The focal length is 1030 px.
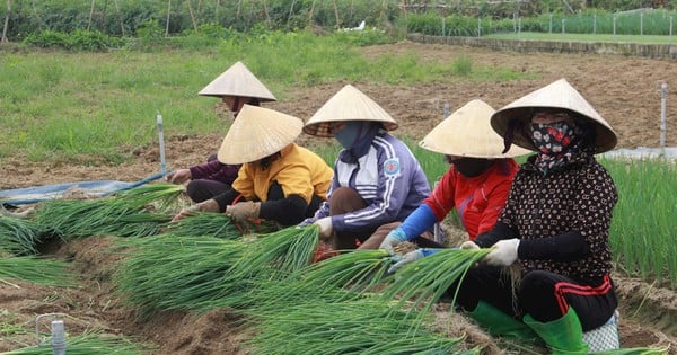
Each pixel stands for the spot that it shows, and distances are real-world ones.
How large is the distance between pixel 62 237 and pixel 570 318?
3307 mm

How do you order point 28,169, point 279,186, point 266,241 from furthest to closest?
point 28,169
point 279,186
point 266,241

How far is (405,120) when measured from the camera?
10.7m

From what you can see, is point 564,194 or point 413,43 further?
point 413,43

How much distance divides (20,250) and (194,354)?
2087mm

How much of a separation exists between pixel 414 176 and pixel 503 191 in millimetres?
723

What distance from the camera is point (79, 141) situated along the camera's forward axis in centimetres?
942

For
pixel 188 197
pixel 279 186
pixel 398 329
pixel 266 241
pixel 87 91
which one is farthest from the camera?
pixel 87 91

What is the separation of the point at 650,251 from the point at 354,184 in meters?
1.35

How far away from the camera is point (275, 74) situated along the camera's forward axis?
14.5 m

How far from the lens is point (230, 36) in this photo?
1961cm

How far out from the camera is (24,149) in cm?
923

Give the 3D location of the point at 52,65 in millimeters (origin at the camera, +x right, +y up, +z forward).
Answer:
(-3928, 1534, 14188)

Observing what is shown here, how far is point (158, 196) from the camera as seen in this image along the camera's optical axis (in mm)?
5996

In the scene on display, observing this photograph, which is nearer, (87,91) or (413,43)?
(87,91)

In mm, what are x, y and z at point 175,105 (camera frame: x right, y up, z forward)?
(-1826, 809, 11570)

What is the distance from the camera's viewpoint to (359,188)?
15.4 feet

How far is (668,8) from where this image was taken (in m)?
25.3

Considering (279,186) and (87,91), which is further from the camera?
(87,91)

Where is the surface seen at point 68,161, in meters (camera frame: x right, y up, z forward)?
(-2.33, 0.14, 8.91)

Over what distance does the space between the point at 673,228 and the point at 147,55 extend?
13944 millimetres

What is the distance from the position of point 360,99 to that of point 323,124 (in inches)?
9.8

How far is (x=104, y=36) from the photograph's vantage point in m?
18.8
